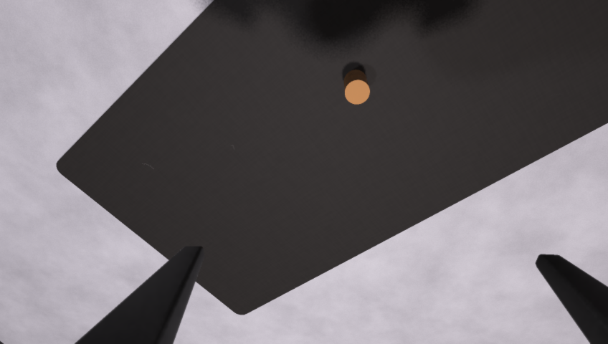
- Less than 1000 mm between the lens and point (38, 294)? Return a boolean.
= True
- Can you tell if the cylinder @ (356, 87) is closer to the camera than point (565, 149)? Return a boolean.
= True
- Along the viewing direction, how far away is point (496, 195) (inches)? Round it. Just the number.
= 12
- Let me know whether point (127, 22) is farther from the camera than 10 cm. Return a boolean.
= True
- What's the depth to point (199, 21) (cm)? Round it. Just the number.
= 26
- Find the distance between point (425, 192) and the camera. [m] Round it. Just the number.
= 0.32
